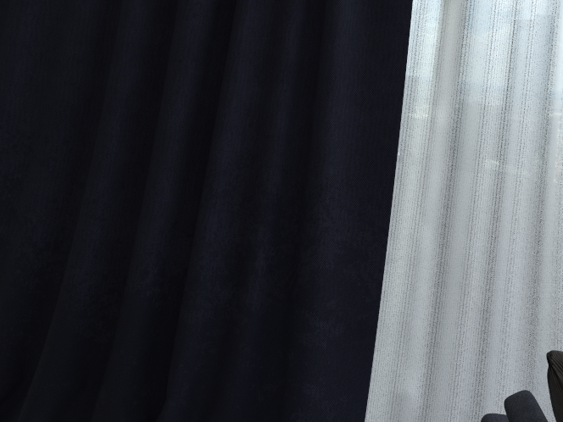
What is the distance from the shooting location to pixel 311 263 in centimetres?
216

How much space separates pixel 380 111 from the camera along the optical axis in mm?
2144

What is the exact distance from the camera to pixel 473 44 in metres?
2.11

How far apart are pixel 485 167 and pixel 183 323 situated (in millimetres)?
973

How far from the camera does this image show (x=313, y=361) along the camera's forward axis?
7.12 feet

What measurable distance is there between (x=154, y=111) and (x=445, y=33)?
917mm

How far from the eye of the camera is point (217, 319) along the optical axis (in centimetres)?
226

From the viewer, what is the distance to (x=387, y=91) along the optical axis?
2.14 meters

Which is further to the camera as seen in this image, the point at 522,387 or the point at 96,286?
the point at 96,286

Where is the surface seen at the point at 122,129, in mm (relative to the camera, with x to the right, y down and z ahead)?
(-484, -247, 2253)

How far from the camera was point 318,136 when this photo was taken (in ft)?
7.03

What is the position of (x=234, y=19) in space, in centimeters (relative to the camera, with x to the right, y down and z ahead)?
(-14, -56, 217)

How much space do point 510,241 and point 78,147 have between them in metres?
1.33

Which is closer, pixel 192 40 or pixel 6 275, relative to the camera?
pixel 192 40

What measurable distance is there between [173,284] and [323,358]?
499mm

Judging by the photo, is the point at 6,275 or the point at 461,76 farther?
the point at 6,275

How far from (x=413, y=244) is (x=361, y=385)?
0.42 m

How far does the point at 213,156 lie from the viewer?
7.13ft

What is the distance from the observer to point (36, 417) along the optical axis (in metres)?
2.29

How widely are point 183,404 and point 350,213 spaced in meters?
0.73

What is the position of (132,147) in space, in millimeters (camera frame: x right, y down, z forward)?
(-461, -197, 2305)
